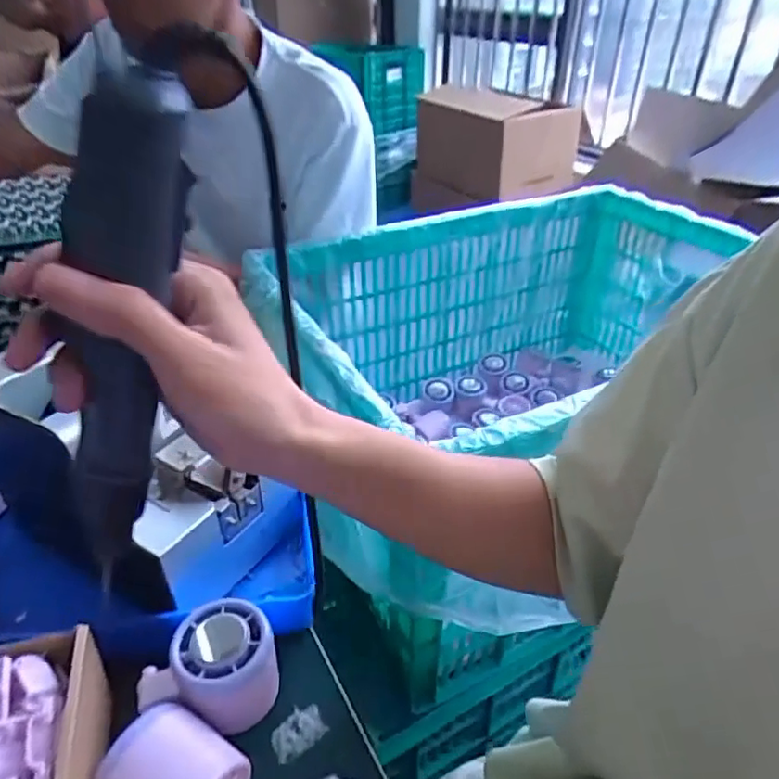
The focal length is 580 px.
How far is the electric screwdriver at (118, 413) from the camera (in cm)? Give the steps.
Edge pixels: (142, 63), (102, 582)
Actual span parallel to the image plane ≈ 21.3 cm
Span in the image = √((142 - 102)² + (582 - 63)²) = 521 px
Distance from the camera = focal length × actual span / span in the image = 580 × 21.3 / 521 = 23.7 cm
